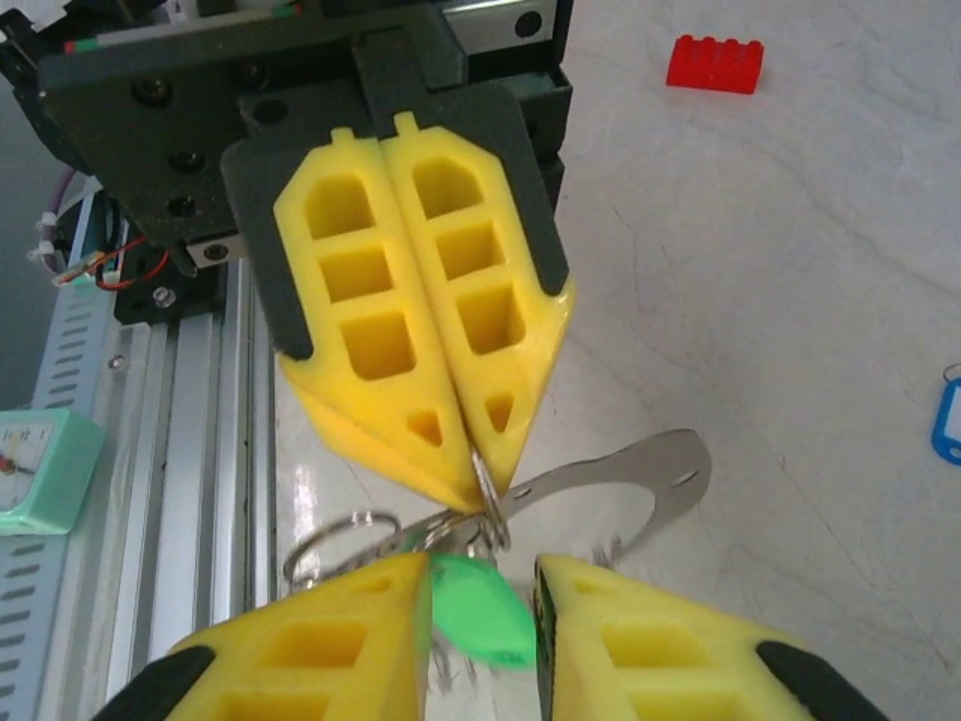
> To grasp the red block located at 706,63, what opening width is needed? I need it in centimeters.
3.2 centimeters
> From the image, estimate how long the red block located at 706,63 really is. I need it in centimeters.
6.2 centimeters
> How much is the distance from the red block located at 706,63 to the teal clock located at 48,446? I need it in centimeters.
48.6 centimeters
